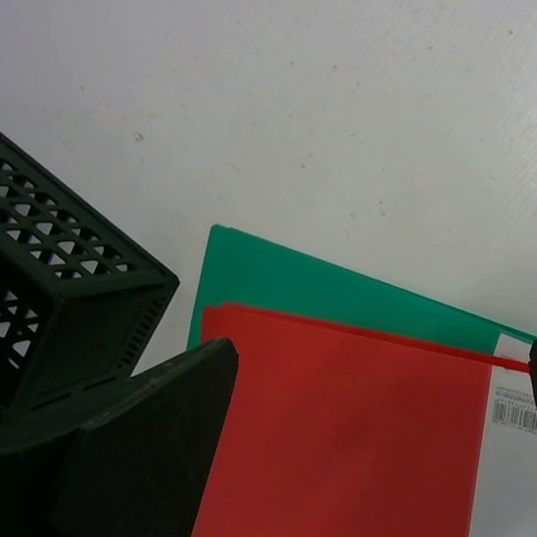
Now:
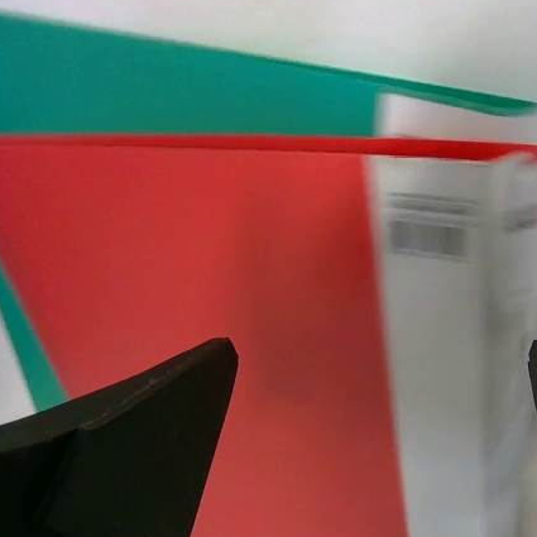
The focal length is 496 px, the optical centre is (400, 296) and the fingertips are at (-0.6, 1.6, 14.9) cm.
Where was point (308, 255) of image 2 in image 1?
[434, 413]
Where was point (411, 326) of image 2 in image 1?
[493, 470]
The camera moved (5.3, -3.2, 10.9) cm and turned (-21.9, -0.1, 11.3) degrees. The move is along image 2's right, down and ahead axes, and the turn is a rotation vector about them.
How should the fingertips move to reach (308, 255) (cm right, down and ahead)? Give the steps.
Same point in image 1: (434, 413)
Lens distortion: small
Corrected for the turn = (434, 413) rotated by (21.9, 0.1, -11.3) degrees = (438, 213)
Parallax in x = 438 - 308 = 130 px
Pixels from centre = 438 - 400 = 38 px
Depth = (focal length * move right - pixels from centre * move ahead) / parallax = (496 * 5.3 - 38 * 10.9) / 130 = (2628.8 - 414.2) / 130 = 2214.6 / 130 = 17.0 cm
Right of the camera = (x - centre x) * depth / focal length = (308 - 400) * 17.0 / 496 = -3.2 cm
Down from the camera = (y - centre y) * depth / focal length = (255 - 296) * 17.0 / 496 = -1.4 cm
Offset = (right, down, depth) - fingertips = (-3.2, -1.4, 17.0) - (-0.6, 1.6, 14.9) = (-2.6, -3.0, 2.1) cm
Between the fingers? no
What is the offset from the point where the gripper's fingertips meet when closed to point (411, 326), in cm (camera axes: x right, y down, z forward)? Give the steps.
Same point in image 1: (493, 470)
Lens distortion: small
Corrected for the turn = (493, 470) rotated by (21.9, 0.1, -11.3) degrees = (502, 255)
Parallax in x = 502 - 411 = 91 px
Pixels from centre = 502 - 400 = 102 px
Depth = (focal length * move right - pixels from centre * move ahead) / parallax = (496 * 5.3 - 102 * 10.9) / 91 = (2628.8 - 1111.8) / 91 = 1517 / 91 = 16.7 cm
Right of the camera = (x - centre x) * depth / focal length = (411 - 400) * 16.7 / 496 = 0.4 cm
Down from the camera = (y - centre y) * depth / focal length = (326 - 296) * 16.7 / 496 = 1.0 cm
Offset = (right, down, depth) - fingertips = (0.4, 1.0, 16.7) - (-0.6, 1.6, 14.9) = (1.0, -0.6, 1.8) cm
Between the fingers? no
